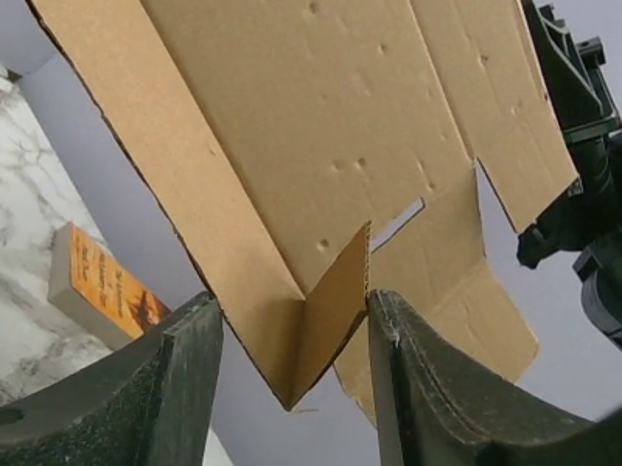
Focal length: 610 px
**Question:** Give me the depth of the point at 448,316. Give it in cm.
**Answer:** 25.1 cm.

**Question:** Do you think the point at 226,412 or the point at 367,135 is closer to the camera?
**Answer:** The point at 367,135.

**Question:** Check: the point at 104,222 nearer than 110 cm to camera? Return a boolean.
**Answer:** True

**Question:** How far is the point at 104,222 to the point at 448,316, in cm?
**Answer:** 57.9 cm.

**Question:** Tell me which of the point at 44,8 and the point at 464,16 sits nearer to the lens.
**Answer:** The point at 44,8.

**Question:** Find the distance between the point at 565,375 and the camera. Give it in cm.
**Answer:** 64.2 cm.

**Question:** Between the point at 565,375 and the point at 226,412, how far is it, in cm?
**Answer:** 37.6 cm.

